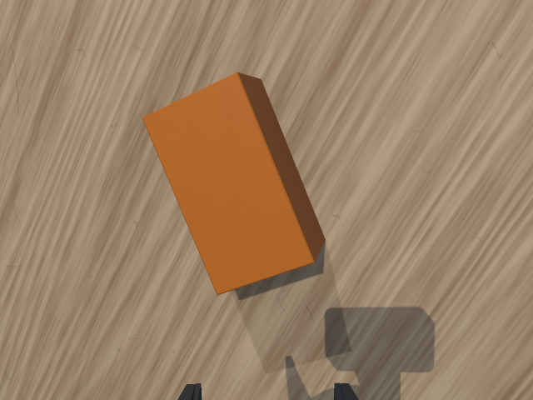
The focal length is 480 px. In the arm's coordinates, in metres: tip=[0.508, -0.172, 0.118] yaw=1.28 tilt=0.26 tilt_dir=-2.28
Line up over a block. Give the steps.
Block: pixel (236, 182)
Where the gripper would land: (330, 244)
Error right in the image ≈ -0.042 m
Error up in the image ≈ 0.043 m
Image right, in the arm's axes = (cos(yaw), sin(yaw)) = (cos(1.28), sin(1.28)) = (0.287, 0.958)
Image up, in the arm's axes = (-sin(yaw), cos(yaw)) = (-0.958, 0.287)
Move = error right × image right + error up × image up = -0.042 × (0.287, 0.958) + 0.043 × (-0.958, 0.287) = (-0.053, -0.028) m
New position = tip + move = (0.508, -0.172) + (-0.053, -0.028) = (0.455, -0.200) m
Distance to move = √((-0.053)² + (-0.028)²) = 0.060 m
Lined up before moving (within 0.02 m)? 0.060 ≥ 0.02, so no
